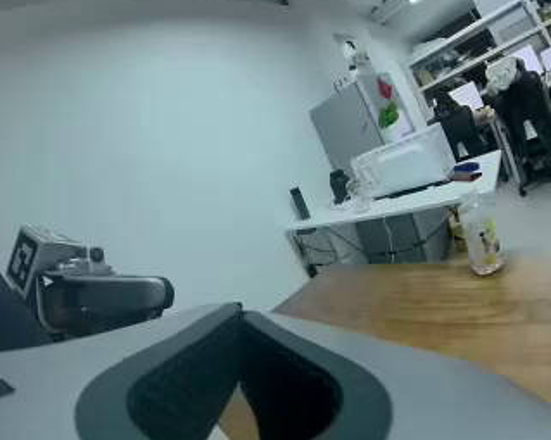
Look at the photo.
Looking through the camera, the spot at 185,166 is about 5 feet away.
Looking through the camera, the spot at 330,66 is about 7 feet away.
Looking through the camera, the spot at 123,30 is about 4 feet away.
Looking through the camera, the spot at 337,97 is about 6 feet away.
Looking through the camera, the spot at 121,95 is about 4 feet away.
